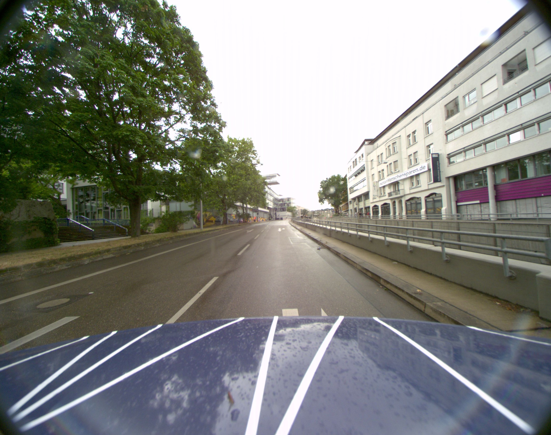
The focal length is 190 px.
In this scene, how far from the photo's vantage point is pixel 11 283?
548 centimetres

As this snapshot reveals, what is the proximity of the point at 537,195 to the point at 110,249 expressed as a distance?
33.1 metres

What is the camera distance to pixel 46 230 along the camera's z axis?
14.3 m

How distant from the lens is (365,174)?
47211 millimetres

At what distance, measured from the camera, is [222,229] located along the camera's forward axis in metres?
26.0

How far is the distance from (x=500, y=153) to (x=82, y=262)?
33356mm

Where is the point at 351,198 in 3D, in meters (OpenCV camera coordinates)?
(23.78, -6.53, 61.14)

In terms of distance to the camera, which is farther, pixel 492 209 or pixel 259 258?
pixel 492 209

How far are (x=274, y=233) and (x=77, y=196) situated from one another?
40496mm

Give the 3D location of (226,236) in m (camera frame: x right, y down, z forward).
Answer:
(-4.56, 1.56, 17.61)

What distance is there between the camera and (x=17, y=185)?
25.7 feet

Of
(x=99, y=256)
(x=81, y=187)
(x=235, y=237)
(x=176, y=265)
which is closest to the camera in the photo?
(x=176, y=265)

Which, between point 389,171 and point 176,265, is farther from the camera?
point 389,171

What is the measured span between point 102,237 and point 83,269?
1716cm

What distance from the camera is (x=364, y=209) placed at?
168ft

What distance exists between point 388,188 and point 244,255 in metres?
39.3

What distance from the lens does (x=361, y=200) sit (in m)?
56.1

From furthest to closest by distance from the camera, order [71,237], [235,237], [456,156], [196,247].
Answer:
[456,156], [71,237], [235,237], [196,247]

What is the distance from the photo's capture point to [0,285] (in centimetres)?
527

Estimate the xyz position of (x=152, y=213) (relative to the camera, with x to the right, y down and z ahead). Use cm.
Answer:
(-2012, -97, 3137)

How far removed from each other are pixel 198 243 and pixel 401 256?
12541 mm

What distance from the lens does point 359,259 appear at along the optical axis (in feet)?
21.2

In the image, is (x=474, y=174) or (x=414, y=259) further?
(x=474, y=174)
